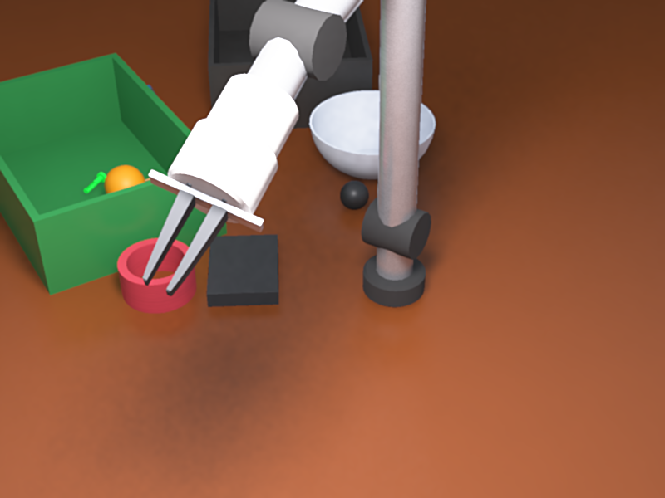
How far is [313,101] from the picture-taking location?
163.6 cm

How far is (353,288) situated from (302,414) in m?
0.234

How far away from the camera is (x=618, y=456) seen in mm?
1112

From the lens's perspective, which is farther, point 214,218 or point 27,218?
point 27,218

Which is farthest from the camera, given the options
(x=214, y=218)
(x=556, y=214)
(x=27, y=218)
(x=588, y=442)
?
(x=556, y=214)

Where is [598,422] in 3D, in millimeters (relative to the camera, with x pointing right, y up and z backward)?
(304, -199, -1150)

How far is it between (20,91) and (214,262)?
1.530ft

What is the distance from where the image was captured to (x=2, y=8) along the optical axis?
203.3 centimetres

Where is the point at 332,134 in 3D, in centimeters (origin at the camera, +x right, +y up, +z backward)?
(0.1, 18.1, -159.6)

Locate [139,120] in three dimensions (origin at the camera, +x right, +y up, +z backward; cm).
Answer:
(-30.5, 20.3, -159.0)

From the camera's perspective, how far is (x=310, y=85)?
1.618 meters

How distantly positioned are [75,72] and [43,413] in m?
0.637

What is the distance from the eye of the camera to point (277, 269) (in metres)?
1.335

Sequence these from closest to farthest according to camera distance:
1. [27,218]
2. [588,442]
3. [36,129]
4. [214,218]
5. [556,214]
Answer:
[214,218] < [588,442] < [27,218] < [556,214] < [36,129]

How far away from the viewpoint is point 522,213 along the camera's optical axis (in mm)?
1474

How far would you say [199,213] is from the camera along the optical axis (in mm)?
1389

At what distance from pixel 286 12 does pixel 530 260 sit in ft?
2.009

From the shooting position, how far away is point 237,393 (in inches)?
46.76

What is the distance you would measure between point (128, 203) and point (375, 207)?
32.5cm

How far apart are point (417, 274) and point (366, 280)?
0.067 meters

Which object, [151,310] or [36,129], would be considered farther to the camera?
[36,129]

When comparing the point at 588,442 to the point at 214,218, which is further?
the point at 588,442

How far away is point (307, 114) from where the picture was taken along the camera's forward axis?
5.411ft
